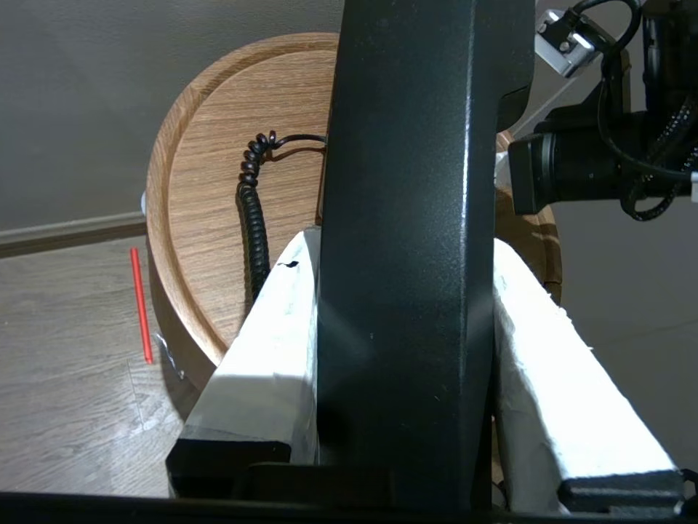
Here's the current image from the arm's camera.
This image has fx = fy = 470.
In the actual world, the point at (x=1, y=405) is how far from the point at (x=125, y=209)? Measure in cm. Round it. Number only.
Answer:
40
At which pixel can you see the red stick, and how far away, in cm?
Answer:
(x=140, y=306), 95 centimeters
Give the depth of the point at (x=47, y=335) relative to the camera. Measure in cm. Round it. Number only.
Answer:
88
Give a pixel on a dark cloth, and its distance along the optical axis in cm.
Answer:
Can't see any dark cloth.
